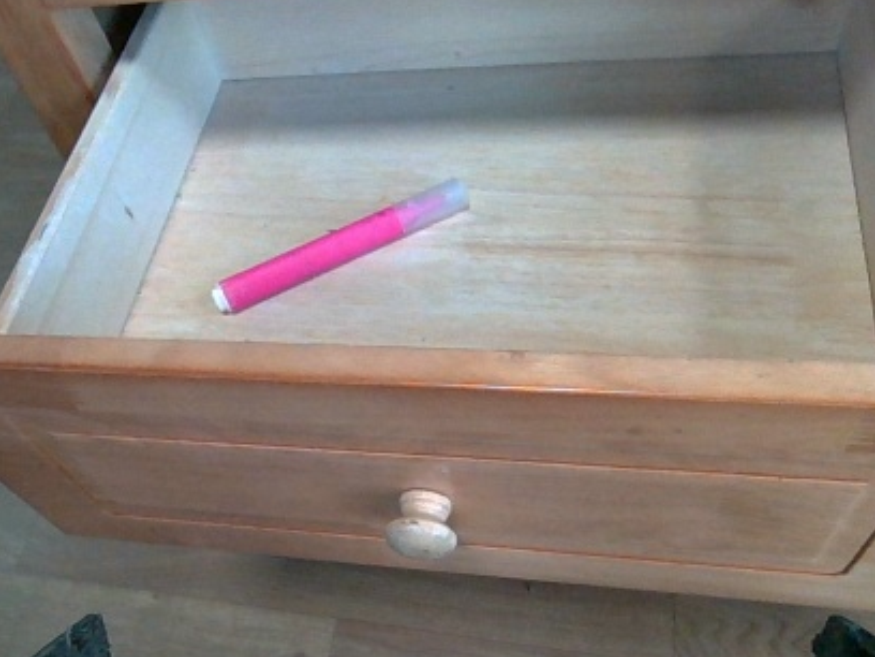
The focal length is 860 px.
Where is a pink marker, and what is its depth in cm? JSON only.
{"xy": [331, 250], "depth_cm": 40.8}
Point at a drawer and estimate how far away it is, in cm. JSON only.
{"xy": [417, 374], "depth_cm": 23.7}
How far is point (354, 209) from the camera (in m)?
0.430
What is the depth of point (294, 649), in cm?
63.6
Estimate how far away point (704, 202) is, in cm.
39.1
